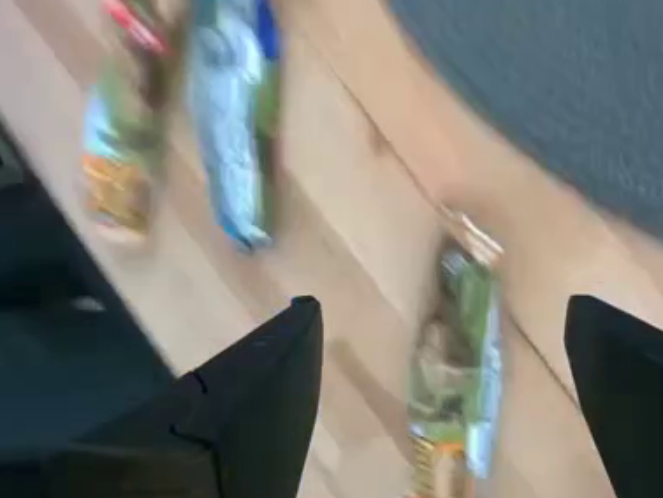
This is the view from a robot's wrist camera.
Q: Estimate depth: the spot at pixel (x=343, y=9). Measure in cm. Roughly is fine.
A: about 22 centimetres
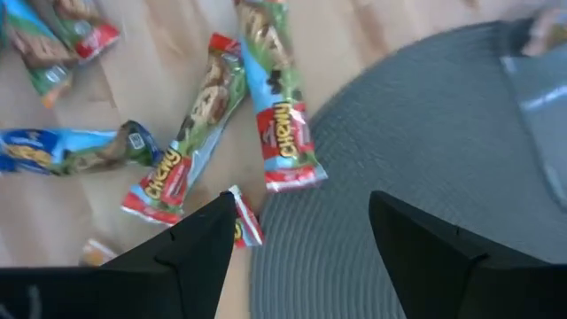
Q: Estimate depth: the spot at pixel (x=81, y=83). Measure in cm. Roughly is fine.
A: about 21 centimetres
